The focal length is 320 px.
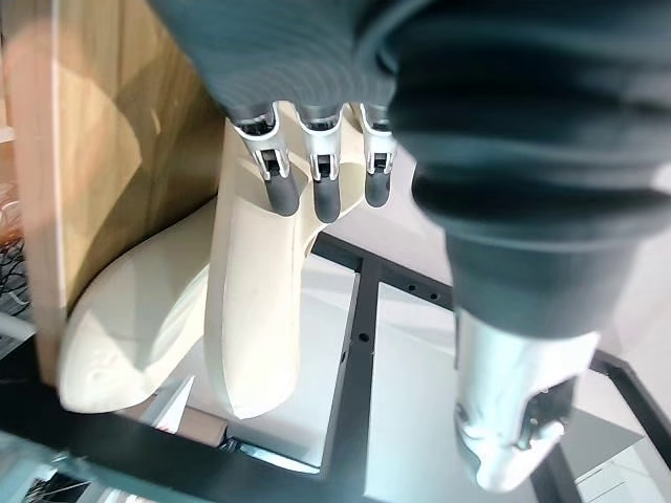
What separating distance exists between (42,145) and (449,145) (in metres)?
0.11

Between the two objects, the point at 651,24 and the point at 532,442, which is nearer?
the point at 651,24

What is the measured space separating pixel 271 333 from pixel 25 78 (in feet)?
0.32

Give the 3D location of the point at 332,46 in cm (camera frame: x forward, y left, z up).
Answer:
(4.6, 0.2, 3.1)

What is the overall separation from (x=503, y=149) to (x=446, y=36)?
1.5cm

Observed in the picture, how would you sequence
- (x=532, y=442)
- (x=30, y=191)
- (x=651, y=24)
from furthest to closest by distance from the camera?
1. (x=30, y=191)
2. (x=532, y=442)
3. (x=651, y=24)

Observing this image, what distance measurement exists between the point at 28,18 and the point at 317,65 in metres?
0.09

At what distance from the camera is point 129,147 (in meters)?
0.12

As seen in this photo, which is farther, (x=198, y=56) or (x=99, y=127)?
(x=99, y=127)

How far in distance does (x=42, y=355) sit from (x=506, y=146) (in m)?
0.16

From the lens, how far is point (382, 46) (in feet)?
0.14

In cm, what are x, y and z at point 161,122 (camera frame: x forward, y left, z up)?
(13.1, 7.6, 5.6)

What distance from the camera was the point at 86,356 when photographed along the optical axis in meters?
0.11

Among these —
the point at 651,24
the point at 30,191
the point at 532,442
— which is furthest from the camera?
the point at 30,191

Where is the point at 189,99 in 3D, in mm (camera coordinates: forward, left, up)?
(144, 71, 72)

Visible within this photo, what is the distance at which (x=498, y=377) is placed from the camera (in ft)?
0.20

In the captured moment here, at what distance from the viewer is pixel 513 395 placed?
63 mm

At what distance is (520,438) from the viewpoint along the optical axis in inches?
2.67

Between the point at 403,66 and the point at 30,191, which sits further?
the point at 30,191

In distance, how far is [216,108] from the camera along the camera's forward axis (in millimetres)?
169

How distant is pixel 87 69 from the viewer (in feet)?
0.30

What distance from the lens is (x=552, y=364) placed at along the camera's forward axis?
5.8 cm

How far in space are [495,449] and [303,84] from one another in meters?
0.08
